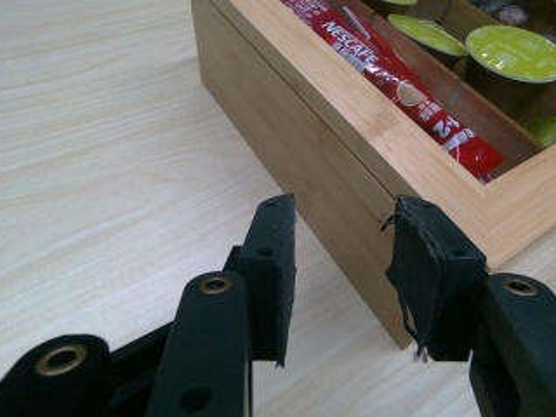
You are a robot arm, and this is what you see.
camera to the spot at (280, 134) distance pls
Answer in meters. That's 0.200 meters.
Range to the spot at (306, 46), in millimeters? About 168 millimeters.
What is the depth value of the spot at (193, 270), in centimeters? I'd say 19.8 centimeters.
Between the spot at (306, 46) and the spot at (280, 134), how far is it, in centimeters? About 4.8 centimeters.
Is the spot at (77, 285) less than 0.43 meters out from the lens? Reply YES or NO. YES
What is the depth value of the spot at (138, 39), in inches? About 12.4 inches.
